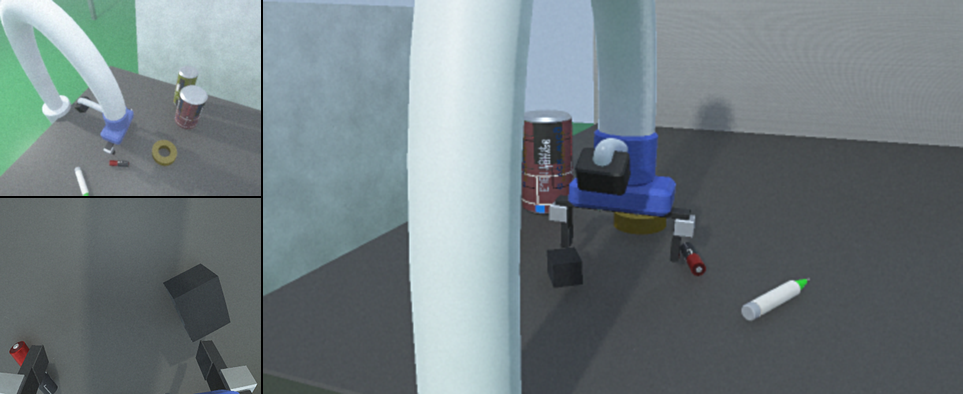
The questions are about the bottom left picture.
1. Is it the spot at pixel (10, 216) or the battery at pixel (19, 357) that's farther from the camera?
battery at pixel (19, 357)
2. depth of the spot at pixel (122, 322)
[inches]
5.2
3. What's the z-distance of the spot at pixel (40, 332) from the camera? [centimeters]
12.8
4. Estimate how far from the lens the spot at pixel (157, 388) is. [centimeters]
16.4
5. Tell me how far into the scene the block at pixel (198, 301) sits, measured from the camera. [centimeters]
10.3
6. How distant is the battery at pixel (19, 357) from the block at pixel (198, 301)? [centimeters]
12.2
